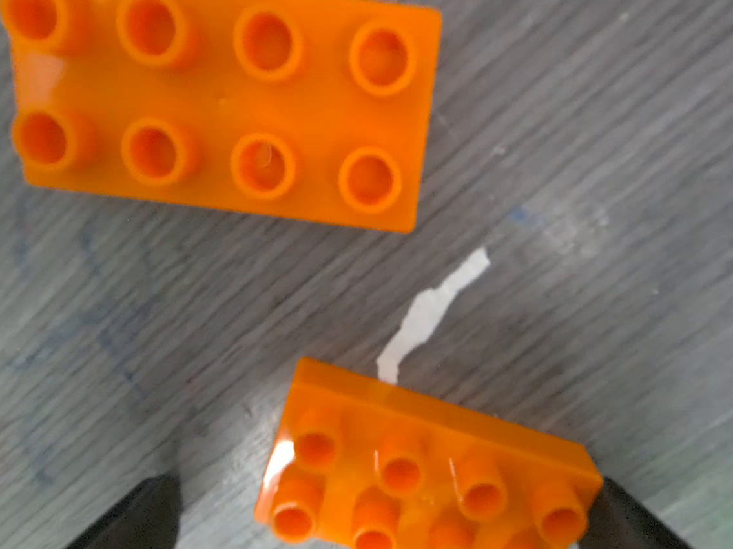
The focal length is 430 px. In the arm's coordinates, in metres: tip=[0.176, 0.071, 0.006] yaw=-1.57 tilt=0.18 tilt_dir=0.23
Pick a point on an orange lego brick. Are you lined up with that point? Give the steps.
Orange lego brick: pixel (431, 491)
Where the gripper would land: (393, 497)
Error right in the image ≈ 0.007 m
Error up in the image ≈ 0.011 m
Image right, in the arm's axes = (cos(yaw), sin(yaw)) = (cos(-1.57), sin(-1.57)) = (0.001, -1.000)
Image up, in the arm's axes = (-sin(yaw), cos(yaw)) = (1.000, 0.001)
Move = error right × image right + error up × image up = 0.007 × (0.001, -1.000) + 0.011 × (1.000, 0.001) = (0.011, -0.007) m
New position = tip + move = (0.176, 0.071) + (0.011, -0.007) = (0.187, 0.064) m
Distance to move = √(0.011² + (-0.007)²) = 0.013 m
Lined up (within 0.02 m)? 0.013 < 0.02, so yes
